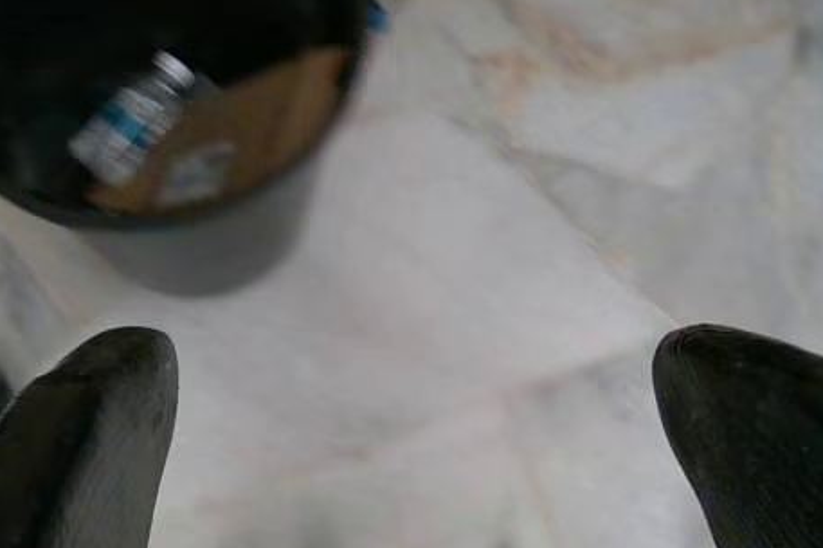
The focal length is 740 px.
Measure longest side of the bottle seen at (x=119, y=136). Give it in cm. Around 13.3 centimeters.
